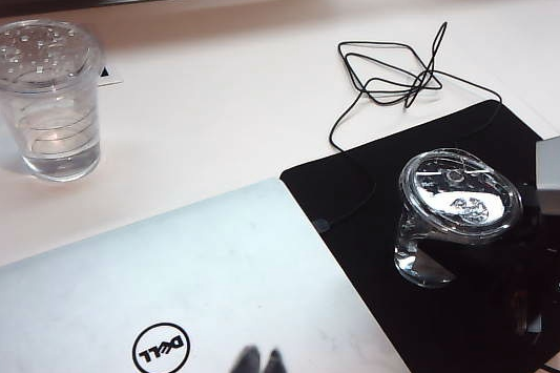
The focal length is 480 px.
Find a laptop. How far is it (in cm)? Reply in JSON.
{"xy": [124, 326], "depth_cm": 35.8}
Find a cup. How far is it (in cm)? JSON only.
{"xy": [38, 66], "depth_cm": 37.2}
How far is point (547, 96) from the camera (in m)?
0.71
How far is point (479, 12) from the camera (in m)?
0.85
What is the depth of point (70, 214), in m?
0.43
